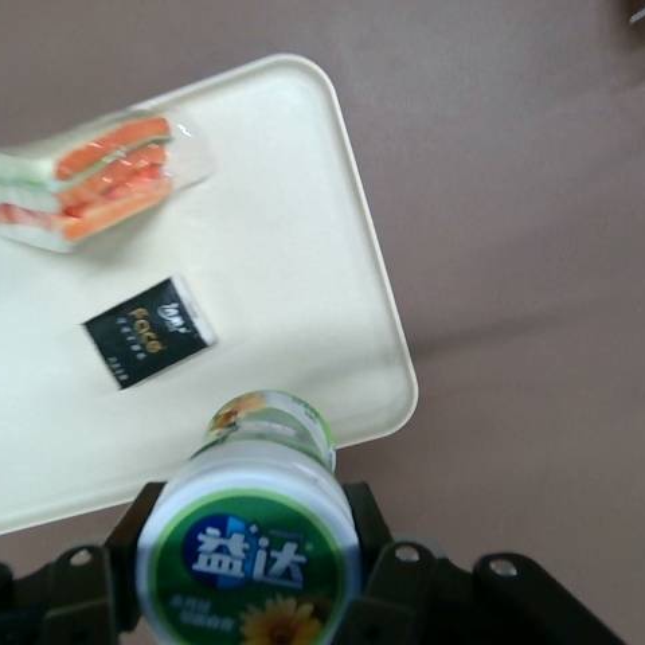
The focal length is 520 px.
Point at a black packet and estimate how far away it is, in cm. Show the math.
Position in the image: (147, 331)
Opposite edges: (103, 357), (189, 311)
Apparent size = sqrt((189 - 103)**2 + (357 - 311)**2) = 98 px
True size ~ 6.9 cm
Distance = focal length * true size / apparent size = 520 * 6.9 / 98 = 36.6 cm
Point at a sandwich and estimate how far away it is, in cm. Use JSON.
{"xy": [81, 179], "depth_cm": 27.3}
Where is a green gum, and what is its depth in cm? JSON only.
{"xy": [253, 536], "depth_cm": 11.8}
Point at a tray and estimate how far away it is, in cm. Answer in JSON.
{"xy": [301, 242], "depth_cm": 35.8}
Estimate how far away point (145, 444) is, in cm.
39.4
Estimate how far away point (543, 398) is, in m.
0.37
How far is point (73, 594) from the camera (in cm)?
9.3
